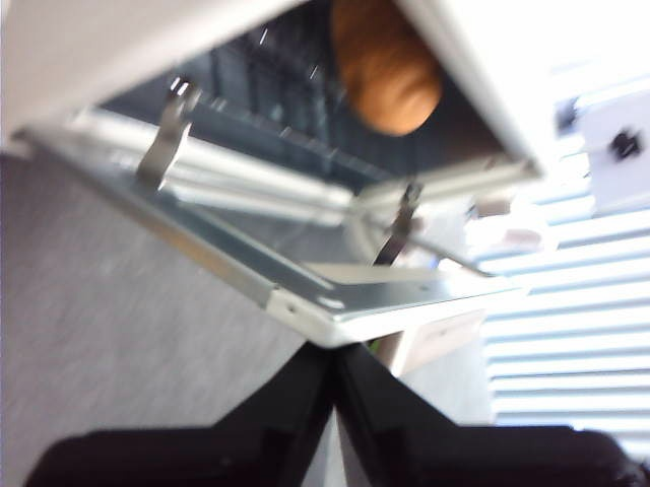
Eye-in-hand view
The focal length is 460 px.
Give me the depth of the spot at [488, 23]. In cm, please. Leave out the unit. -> 17.4
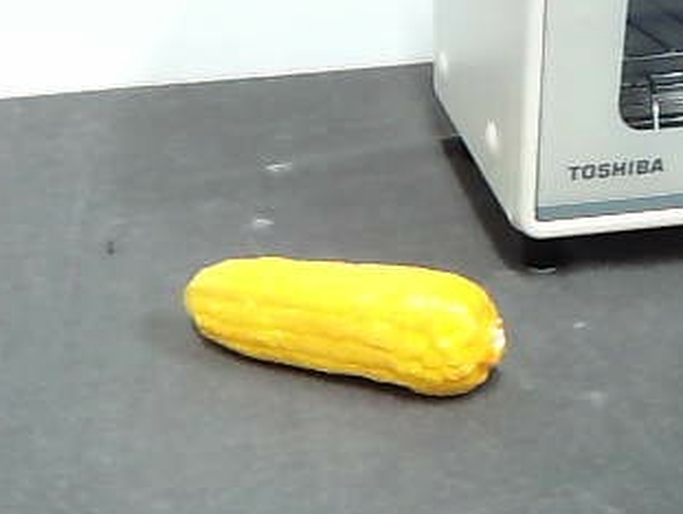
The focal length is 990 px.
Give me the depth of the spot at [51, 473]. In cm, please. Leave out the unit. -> 34.2
